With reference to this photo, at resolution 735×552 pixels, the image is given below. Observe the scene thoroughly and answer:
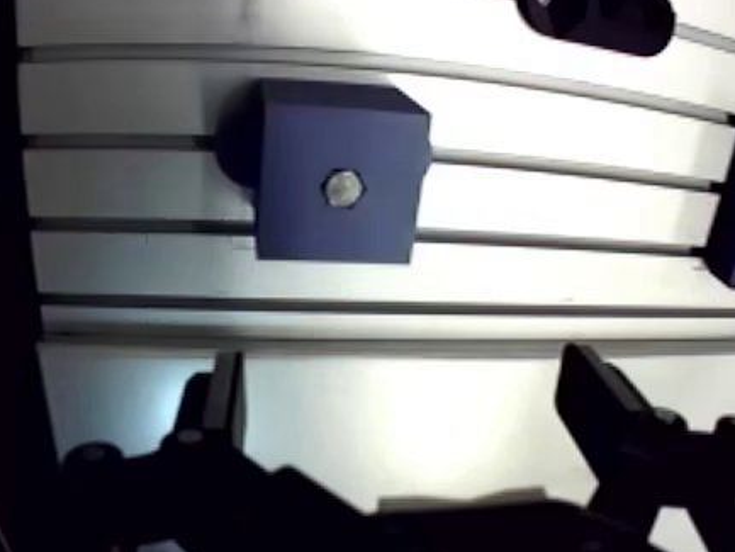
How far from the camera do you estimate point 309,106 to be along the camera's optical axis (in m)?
0.275

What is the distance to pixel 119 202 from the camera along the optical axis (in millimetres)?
347

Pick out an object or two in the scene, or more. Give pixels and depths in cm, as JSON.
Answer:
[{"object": "dark blue block", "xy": [304, 140], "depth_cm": 28.0}]

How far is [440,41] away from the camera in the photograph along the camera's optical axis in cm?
33.9

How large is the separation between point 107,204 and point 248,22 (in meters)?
0.129

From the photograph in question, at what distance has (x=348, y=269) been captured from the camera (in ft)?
1.287

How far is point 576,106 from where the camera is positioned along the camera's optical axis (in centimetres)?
37.0

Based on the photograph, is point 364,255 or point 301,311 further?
point 301,311

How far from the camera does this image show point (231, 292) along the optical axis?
38.5cm

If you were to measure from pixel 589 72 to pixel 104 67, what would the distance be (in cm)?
27.6

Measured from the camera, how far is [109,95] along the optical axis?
319mm

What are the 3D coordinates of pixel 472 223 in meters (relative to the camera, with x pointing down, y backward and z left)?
(-0.032, -0.394, -0.064)

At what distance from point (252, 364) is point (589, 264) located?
232mm

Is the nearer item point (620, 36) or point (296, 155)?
point (296, 155)

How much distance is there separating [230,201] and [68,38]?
12.9 centimetres

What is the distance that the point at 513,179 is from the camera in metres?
0.386

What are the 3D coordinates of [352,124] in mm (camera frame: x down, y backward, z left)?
(-66, -281, 6)

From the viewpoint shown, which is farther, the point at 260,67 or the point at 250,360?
the point at 250,360
